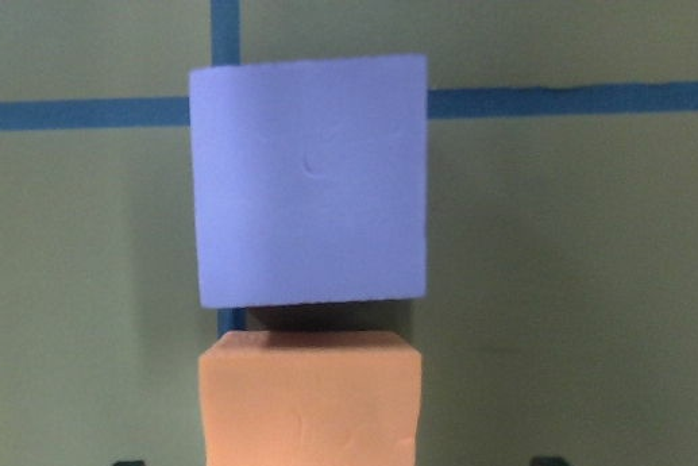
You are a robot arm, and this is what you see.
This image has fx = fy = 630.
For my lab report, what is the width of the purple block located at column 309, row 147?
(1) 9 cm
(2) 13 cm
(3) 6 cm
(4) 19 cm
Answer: (3)
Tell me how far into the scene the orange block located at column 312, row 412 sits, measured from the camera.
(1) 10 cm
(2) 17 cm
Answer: (2)
